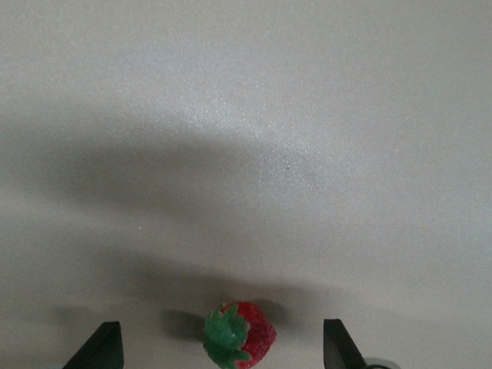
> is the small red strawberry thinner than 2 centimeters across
No.
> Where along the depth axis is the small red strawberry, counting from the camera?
16.2 centimeters.
